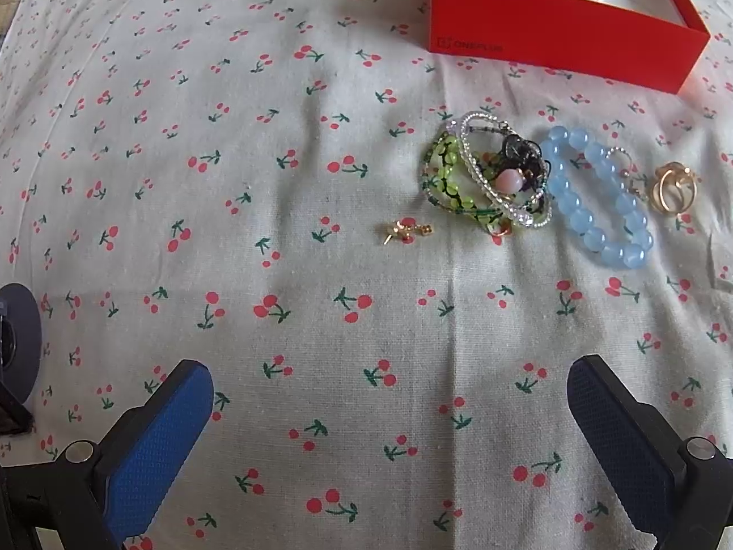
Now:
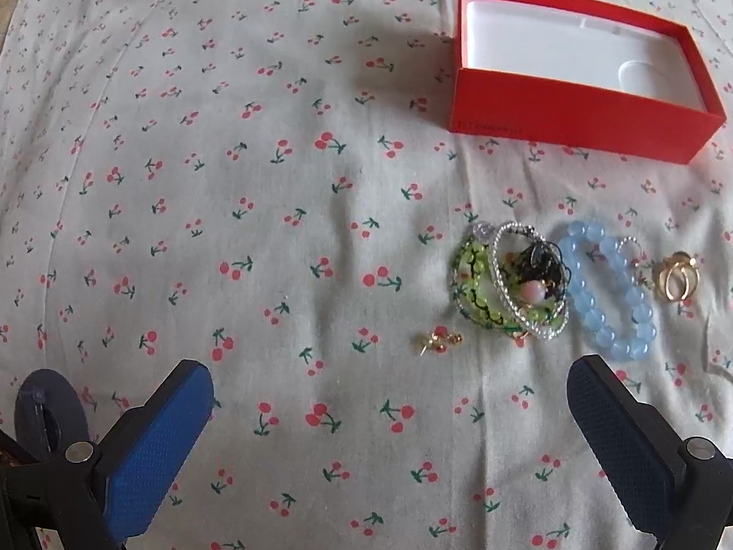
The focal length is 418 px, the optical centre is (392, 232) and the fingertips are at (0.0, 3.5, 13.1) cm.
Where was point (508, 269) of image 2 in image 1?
[484, 166]
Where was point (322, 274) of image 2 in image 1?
[287, 164]
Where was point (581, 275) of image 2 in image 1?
[565, 177]
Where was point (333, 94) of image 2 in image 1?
[316, 17]
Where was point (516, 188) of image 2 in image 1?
[494, 97]
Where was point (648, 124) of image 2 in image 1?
[629, 41]
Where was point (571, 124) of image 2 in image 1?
[550, 41]
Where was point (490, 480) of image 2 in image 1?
[459, 387]
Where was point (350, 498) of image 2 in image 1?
[290, 400]
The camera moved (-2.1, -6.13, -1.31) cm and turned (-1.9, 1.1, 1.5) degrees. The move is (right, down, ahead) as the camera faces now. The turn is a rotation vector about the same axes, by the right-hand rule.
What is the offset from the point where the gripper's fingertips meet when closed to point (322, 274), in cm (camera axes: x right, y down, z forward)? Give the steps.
Same point in image 1: (287, 164)
Lens distortion: small
Without the rotation = (287, 164) rotated by (1.9, -1.1, -1.5) degrees = (276, 152)
Shift in y = 152 - 274 = -122 px
Pixels from centre = 152 - 232 = -80 px
Depth = (focal length * move down - pixels from centre * move ahead) / shift = (418 * (-6.13) - (-80) * (-1.31)) / (-122) = (-2562.34 - 104.8) / (-122) = -2667.14 / (-122) = 21.9 cm
Right of the camera = (x - centre x) * depth / focal length = (322 - 392) * 21.9 / 418 = -3.7 cm
Down from the camera = (y - centre y) * depth / focal length = (274 - 232) * 21.9 / 418 = 2.2 cm
From the fingertips = (right, down, depth) - fingertips = (-3.7, 2.2, 21.9) - (0.0, 3.5, 13.1) = (-3.7, -1.3, 8.8) cm
Would closing now pinch that exact spot? no
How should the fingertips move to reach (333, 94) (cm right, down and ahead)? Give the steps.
Same point in image 1: (316, 17)
Lens distortion: too large to triangulate
Depth: about 25.9 cm
Right of the camera: about -3.9 cm
Down from the camera: about -9.0 cm
From the fingertips = (right, down, depth) - fingertips = (-3.9, -9.0, 25.9) - (0.0, 3.5, 13.1) = (-3.9, -12.5, 12.8) cm
Would closing now pinch that exact spot? no
